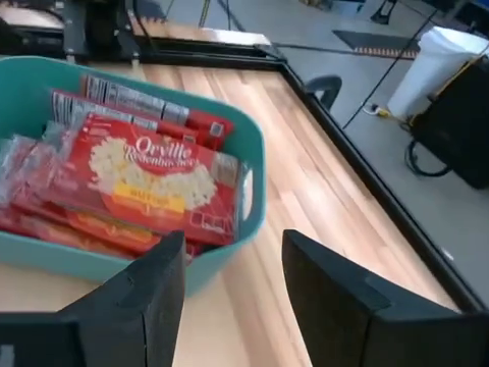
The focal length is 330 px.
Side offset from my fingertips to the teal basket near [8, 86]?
209 mm to the left to line up with the teal basket near [8, 86].
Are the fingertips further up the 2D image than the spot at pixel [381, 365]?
Yes.
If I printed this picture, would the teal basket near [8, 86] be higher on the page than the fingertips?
Yes.
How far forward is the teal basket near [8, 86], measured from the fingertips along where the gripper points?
About 245 mm along the axis.
